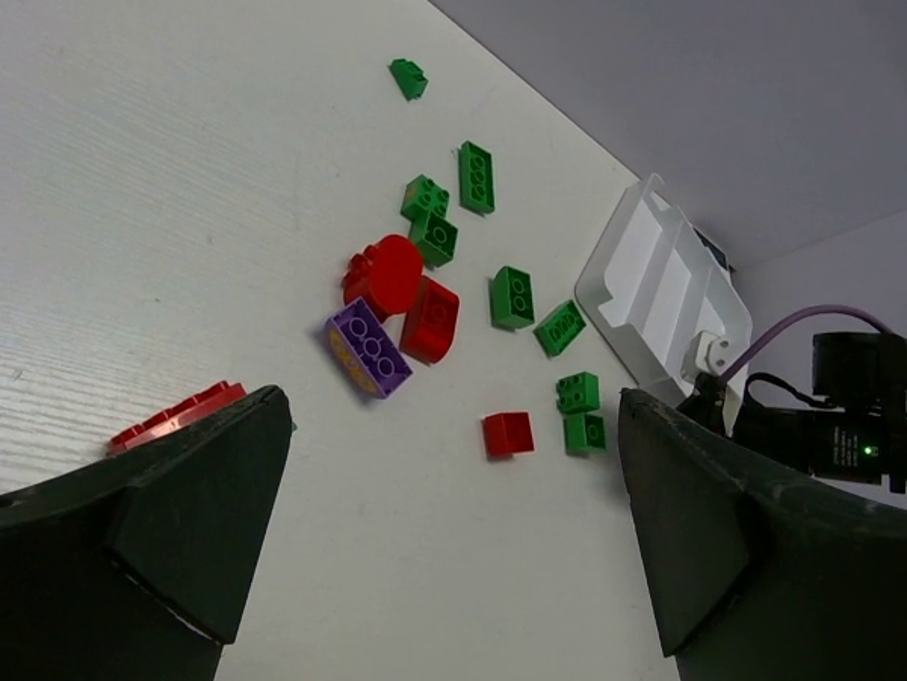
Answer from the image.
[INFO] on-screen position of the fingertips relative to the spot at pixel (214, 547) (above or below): Above.
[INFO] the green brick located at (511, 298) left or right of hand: Right.
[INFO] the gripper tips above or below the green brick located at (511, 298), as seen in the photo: Below.
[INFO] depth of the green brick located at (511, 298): 51.6 centimetres.
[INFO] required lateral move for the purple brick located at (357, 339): Left.
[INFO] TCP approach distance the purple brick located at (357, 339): 16.3 centimetres.
